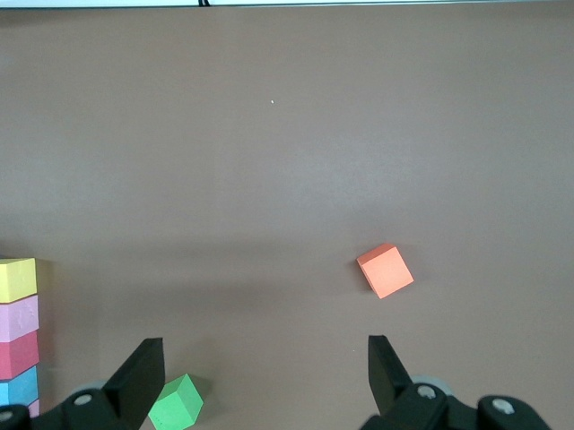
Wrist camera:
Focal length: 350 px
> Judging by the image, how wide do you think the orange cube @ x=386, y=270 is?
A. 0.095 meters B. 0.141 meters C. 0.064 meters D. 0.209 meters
C
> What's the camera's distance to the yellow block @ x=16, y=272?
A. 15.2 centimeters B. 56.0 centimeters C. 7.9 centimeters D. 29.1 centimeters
B
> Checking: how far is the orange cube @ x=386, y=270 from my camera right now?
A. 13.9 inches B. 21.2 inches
B
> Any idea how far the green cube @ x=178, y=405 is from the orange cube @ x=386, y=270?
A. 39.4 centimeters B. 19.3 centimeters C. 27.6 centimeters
A
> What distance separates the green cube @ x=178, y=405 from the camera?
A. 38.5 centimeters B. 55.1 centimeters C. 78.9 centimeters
B
